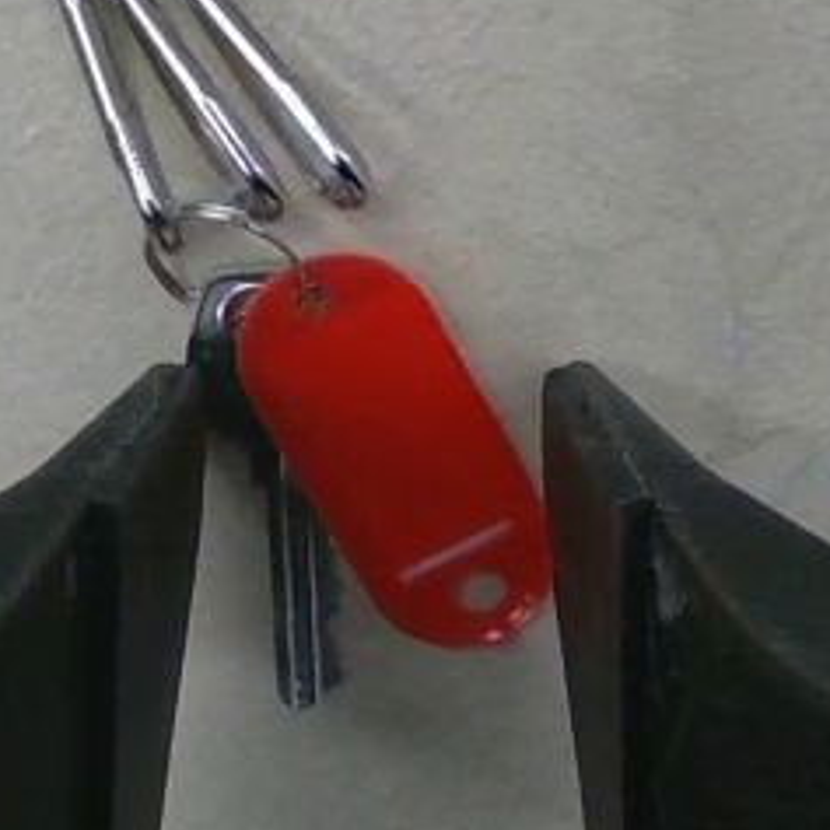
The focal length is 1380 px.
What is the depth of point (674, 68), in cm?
14.6
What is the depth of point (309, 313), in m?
0.144
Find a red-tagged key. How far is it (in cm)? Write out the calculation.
Location: (393, 439)
Edges: (292, 270), (507, 639)
Size in the image = √((507 − 292)² + (639 − 270)²) = 427 px
Physical size ≈ 4.6 cm
Distance = focal length × physical size ÷ size in the image = 1380 × 4.6 ÷ 427 = 14.9 cm
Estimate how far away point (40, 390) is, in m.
0.156
